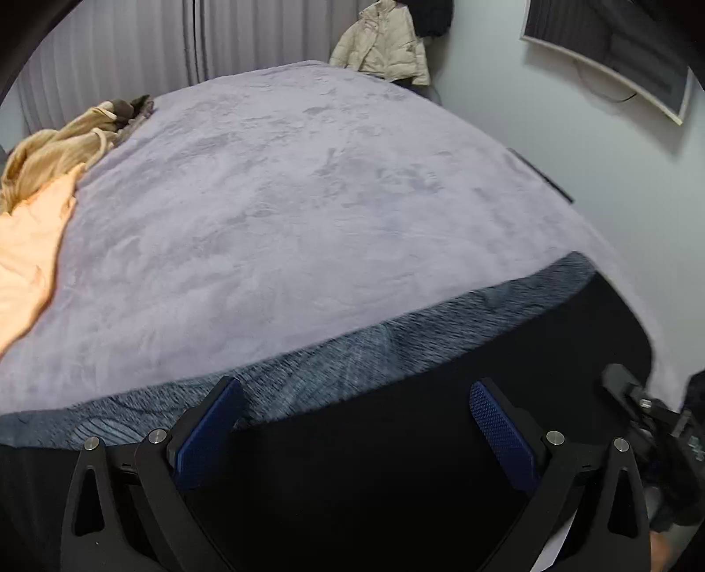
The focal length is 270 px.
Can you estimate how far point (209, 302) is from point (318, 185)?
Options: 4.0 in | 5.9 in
5.9 in
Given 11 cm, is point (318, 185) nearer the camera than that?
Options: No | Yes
No
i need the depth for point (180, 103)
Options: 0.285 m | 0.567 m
0.567 m
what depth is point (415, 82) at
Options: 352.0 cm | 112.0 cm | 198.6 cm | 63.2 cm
112.0 cm
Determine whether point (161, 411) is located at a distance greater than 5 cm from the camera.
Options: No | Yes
Yes
